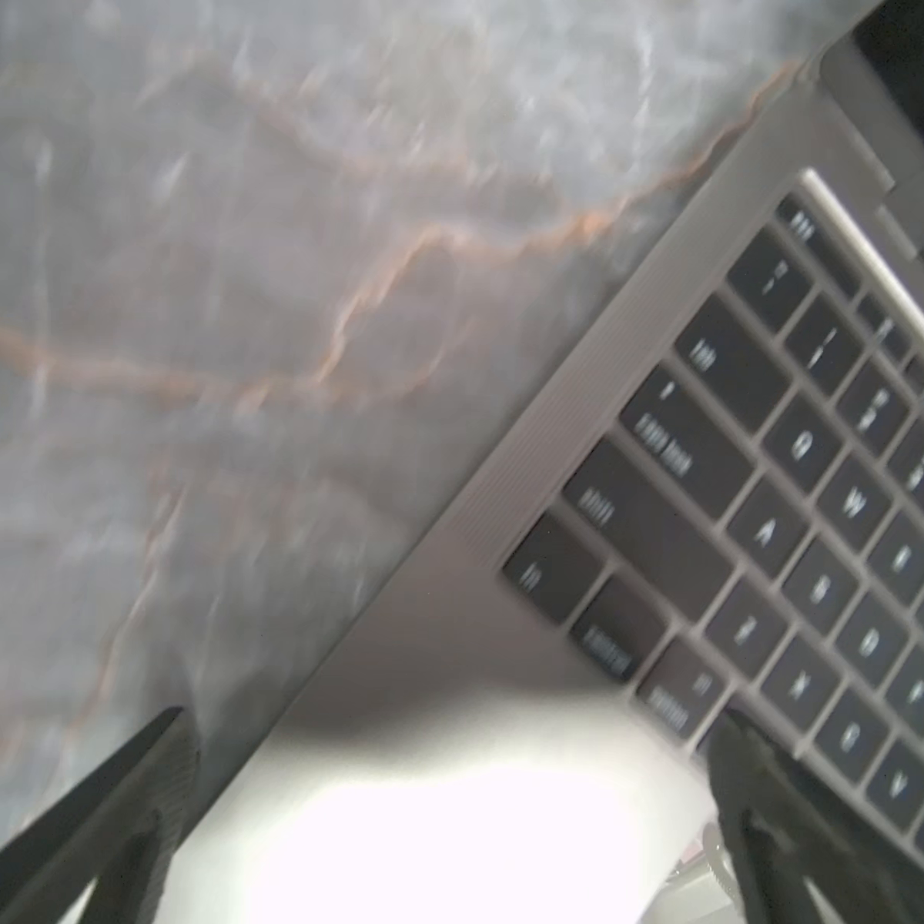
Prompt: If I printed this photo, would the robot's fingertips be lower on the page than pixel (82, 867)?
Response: No.

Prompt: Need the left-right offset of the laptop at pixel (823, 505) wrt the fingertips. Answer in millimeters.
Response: From here, 86 mm to the right.

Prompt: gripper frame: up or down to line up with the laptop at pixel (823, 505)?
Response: The gripper should go up.

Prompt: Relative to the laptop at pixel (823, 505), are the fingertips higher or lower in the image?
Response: The fingertips are lower in the image.

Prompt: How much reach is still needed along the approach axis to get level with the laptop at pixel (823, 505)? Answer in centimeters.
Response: 3.7 cm along the approach axis.

